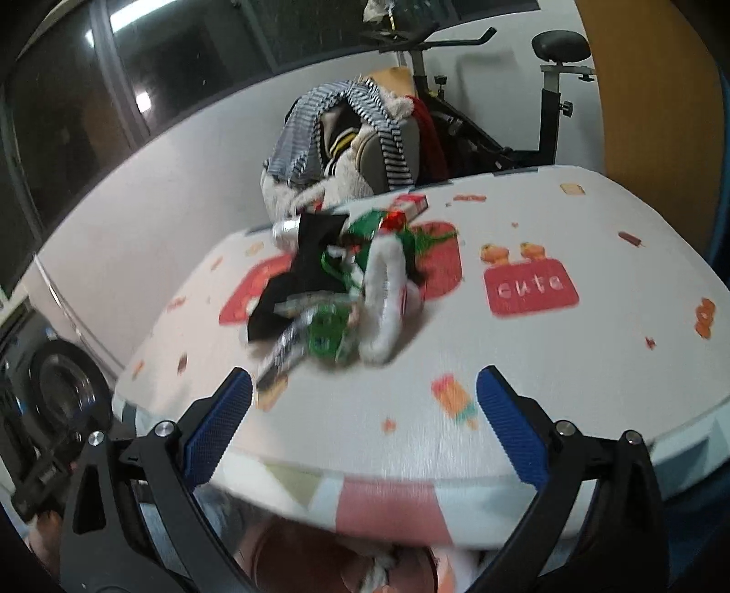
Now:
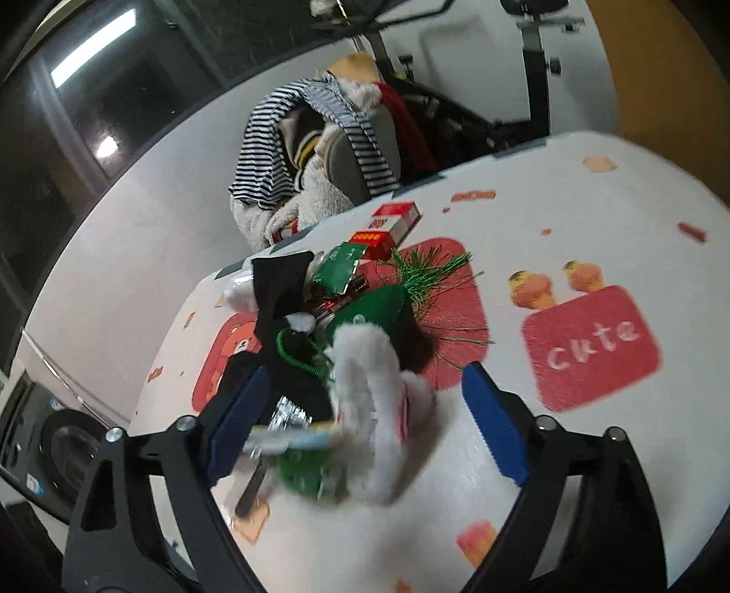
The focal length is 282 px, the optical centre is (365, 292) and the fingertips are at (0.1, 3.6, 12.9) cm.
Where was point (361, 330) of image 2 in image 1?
[388, 238]
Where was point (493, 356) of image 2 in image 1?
[462, 287]
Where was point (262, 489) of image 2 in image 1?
[286, 364]
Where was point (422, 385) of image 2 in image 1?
[416, 292]
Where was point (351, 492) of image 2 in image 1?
[360, 352]
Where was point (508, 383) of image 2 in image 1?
[469, 301]
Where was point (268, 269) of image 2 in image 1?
[314, 218]
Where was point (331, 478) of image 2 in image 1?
[347, 341]
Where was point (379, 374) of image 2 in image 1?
[395, 263]
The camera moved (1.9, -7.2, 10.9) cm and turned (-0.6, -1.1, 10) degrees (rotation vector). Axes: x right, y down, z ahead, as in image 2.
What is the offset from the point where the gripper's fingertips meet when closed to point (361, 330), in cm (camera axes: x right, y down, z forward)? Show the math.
Match in image 1: (388, 238)
Lens distortion: small
Without the rotation = (388, 238) rotated by (0.6, 1.1, -10) degrees = (383, 231)
Parallax in y = 231 - 330 = -99 px
Pixels from centre = 231 - 292 = -61 px
Depth = (focal length * move down - pixels from centre * move ahead) / parallax = (282 * (-7.2) - (-61) * 10.9) / (-99) = (-2030.4 - (-664.9)) / (-99) = -1365.5 / (-99) = 13.8 cm
Right of the camera = (x - centre x) * depth / focal length = (361 - 365) * 13.8 / 282 = -0.2 cm
Down from the camera = (y - centre y) * depth / focal length = (330 - 292) * 13.8 / 282 = 1.9 cm
From the fingertips = (right, down, depth) - fingertips = (-0.2, 1.9, 13.8) - (0.1, 3.6, 12.9) = (-0.3, -1.7, 0.9) cm
Between the fingers? maybe
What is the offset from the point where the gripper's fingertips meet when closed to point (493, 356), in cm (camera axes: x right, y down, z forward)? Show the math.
Match in image 1: (462, 287)
Lens distortion: too large to triangulate
Depth: about 17.6 cm
Right of the camera: about 8.8 cm
Down from the camera: about 4.4 cm
From the fingertips = (right, down, depth) - fingertips = (8.8, 4.4, 17.6) - (0.1, 3.6, 12.9) = (8.7, 0.8, 4.7) cm
Between the fingers? no
